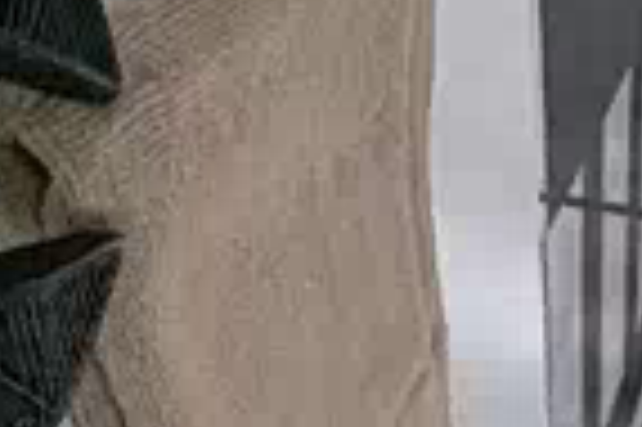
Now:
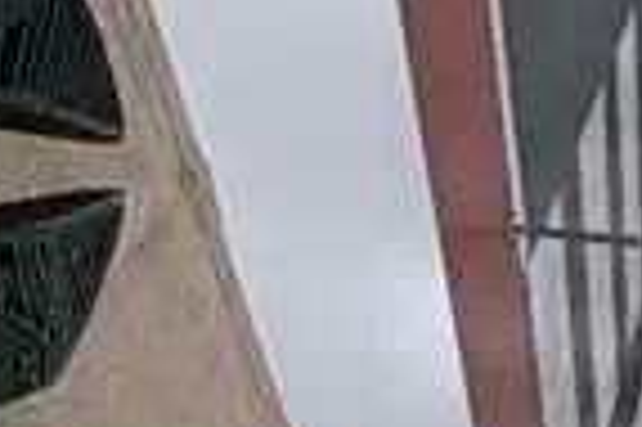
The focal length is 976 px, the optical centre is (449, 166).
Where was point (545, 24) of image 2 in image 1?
out of view
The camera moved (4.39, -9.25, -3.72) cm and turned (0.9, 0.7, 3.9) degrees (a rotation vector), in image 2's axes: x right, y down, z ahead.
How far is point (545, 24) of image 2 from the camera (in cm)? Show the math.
In image 1: out of view, so can't triangulate
Depth ~ 401.1 cm
